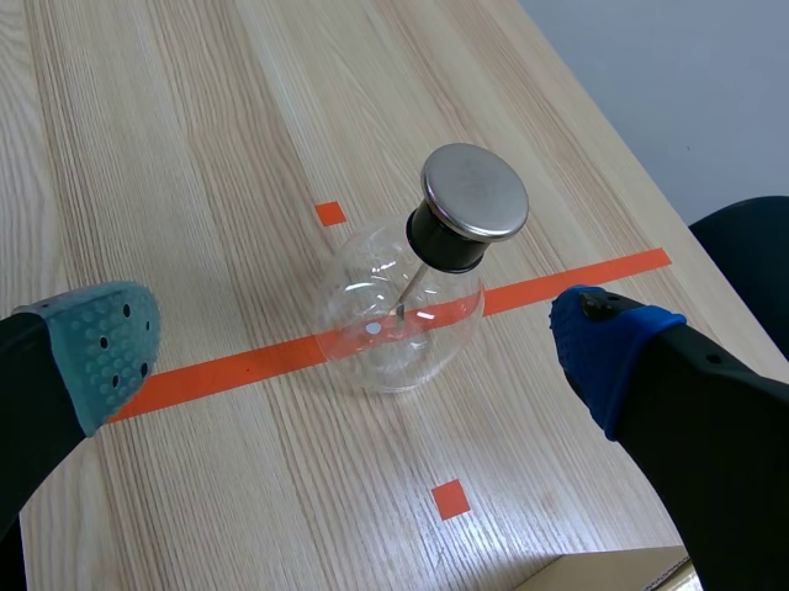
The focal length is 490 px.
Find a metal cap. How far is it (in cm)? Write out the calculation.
Location: (475, 193)
Edges: (429, 157), (519, 229)
Size in pixels = sqrt((519 - 429)^2 + (229 - 157)^2) = 115 px
Actual size: about 5.0 cm
Distance = focal length * actual size / size in pixels = 490 * 5.0 / 115 = 21.3 cm
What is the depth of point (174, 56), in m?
0.404
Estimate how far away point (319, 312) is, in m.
0.326
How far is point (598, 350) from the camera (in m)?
0.094
